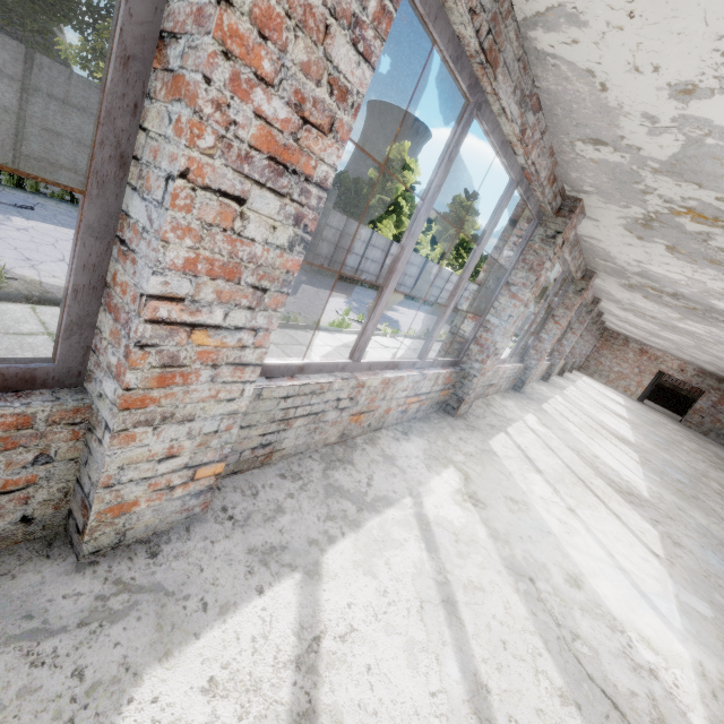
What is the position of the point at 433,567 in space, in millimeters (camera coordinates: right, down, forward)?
(483, 1379, 2432)

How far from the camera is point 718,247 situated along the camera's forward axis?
3.90 m

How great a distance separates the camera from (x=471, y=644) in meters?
2.02

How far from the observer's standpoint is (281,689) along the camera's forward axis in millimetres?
1466

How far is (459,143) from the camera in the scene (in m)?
2.54

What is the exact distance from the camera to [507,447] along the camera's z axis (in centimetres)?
512

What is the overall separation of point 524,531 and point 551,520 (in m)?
0.61

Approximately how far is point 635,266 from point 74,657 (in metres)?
7.95

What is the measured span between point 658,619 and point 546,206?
4101 mm

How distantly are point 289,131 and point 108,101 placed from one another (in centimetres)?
55

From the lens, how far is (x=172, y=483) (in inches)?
68.4

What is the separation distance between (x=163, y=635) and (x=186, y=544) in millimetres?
429

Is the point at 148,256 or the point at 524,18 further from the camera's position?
the point at 524,18

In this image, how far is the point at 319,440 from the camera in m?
3.04

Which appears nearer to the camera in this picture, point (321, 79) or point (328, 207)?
point (321, 79)

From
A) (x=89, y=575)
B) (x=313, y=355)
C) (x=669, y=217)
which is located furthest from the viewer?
(x=313, y=355)

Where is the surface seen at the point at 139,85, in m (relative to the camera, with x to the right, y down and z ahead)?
(-0.71, -0.88, 1.16)

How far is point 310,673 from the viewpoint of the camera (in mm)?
1561

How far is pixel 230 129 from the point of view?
1124mm

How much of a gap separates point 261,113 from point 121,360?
973 millimetres

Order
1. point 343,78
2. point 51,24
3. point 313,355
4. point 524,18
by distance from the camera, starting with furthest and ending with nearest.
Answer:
point 51,24 → point 313,355 → point 524,18 → point 343,78

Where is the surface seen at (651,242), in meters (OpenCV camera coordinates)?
(3.76, -1.55, 4.71)

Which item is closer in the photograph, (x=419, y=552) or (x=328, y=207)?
(x=419, y=552)
